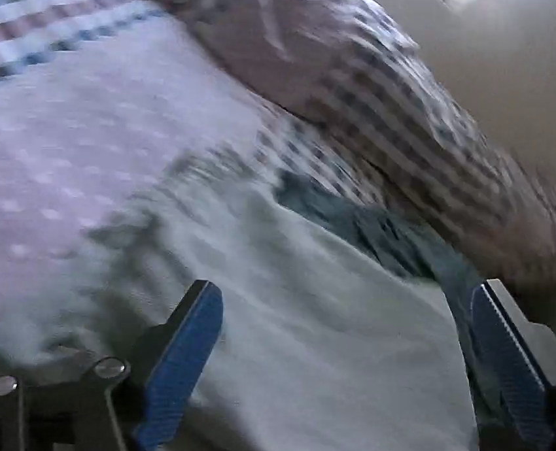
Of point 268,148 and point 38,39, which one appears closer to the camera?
point 38,39

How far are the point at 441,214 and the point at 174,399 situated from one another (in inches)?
37.39

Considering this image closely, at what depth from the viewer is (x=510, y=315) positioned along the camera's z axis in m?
0.087

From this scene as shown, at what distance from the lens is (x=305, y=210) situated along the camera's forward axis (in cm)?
49.9

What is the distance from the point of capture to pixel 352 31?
2.352ft

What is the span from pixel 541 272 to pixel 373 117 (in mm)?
806

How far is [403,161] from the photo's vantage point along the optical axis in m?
0.855

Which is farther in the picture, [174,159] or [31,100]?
[174,159]

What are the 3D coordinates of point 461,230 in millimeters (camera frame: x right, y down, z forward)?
(471, 20, 966)

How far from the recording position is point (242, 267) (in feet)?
0.882

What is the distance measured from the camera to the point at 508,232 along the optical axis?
0.994 m

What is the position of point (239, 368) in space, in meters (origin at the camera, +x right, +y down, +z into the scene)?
(-0.022, 0.075, 0.203)

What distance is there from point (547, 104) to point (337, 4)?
41.40 inches

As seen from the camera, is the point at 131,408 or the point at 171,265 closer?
the point at 131,408

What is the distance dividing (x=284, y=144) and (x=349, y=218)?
15.0cm

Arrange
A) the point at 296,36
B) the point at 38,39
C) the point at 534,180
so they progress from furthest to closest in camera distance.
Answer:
the point at 534,180 > the point at 296,36 > the point at 38,39

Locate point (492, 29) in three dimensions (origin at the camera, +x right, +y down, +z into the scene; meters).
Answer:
(0.724, -0.669, 1.117)

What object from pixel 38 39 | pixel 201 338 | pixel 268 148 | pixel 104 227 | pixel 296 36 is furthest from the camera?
pixel 296 36

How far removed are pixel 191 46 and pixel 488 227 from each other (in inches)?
33.89

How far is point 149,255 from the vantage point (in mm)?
222

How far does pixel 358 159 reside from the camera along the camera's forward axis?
0.817 metres

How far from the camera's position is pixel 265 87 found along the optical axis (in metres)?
0.687

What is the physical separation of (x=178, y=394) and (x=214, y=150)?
1.256 ft
